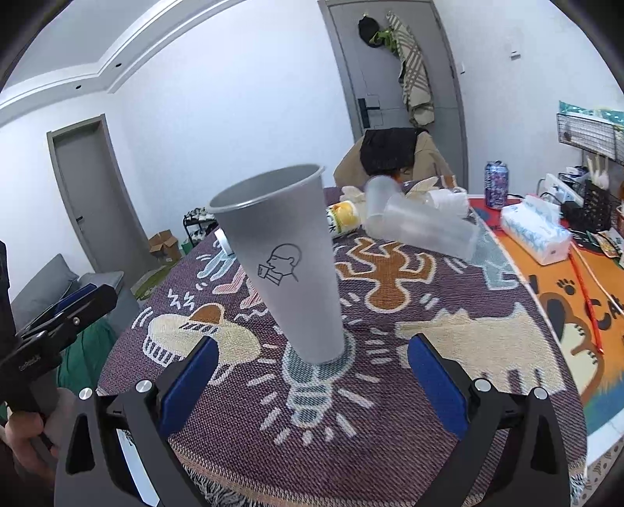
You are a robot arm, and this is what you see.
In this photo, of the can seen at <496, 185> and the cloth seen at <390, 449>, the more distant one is the can.
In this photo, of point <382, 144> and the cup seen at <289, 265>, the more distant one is point <382, 144>.
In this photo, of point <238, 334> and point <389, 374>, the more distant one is point <238, 334>.
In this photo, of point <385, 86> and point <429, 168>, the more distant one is point <385, 86>.
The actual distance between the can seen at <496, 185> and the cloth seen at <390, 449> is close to five hundred sixty-three millimetres.
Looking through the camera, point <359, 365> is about two hundred twenty-eight millimetres away.
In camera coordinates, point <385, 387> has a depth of one hundred ninety-nine millimetres.
